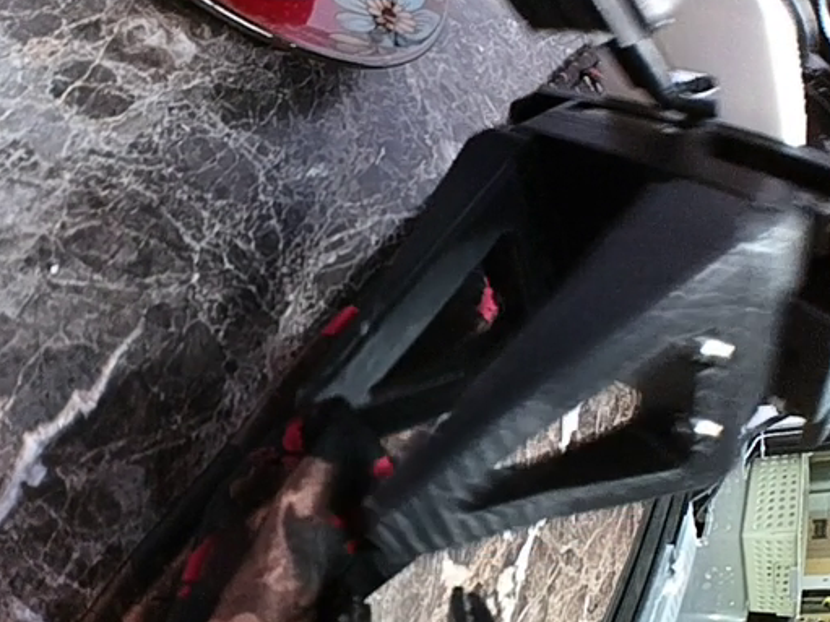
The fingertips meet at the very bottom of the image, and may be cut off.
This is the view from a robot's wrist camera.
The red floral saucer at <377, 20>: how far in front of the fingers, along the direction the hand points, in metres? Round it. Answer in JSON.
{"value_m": 0.13}
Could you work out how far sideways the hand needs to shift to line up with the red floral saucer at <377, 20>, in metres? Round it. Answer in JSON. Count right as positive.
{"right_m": -0.01}
